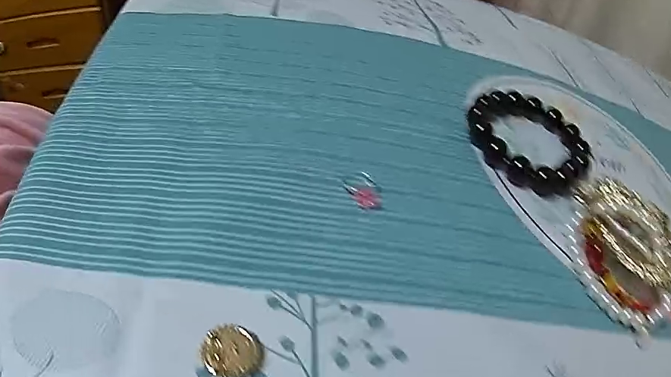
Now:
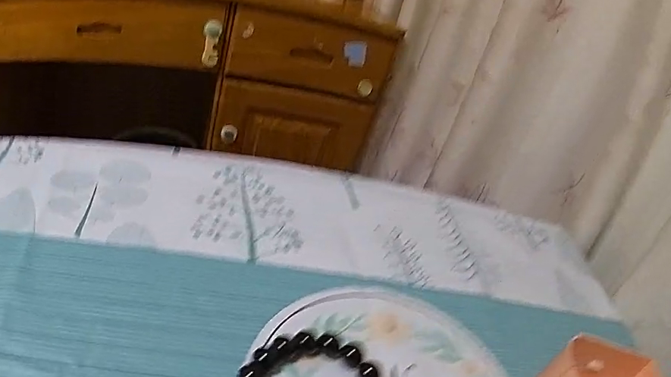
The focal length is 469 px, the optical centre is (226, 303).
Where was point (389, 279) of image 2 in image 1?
[559, 80]
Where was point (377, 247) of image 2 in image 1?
[541, 57]
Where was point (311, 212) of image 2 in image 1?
[479, 23]
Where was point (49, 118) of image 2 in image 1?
hidden
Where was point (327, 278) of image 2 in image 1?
[510, 68]
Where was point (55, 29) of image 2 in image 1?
out of view
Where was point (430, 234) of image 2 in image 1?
[580, 59]
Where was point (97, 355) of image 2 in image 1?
[326, 91]
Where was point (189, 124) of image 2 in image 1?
hidden
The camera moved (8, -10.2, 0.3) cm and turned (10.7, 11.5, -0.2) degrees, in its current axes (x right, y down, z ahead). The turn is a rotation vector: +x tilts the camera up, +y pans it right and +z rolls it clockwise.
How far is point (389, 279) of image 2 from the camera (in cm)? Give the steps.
Same point in image 1: (559, 80)
Lens distortion: too large to triangulate
Depth by eye ~ 34.7 cm
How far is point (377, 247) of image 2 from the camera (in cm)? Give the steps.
Same point in image 1: (541, 57)
Lens distortion: too large to triangulate
Depth by eye ~ 37.1 cm
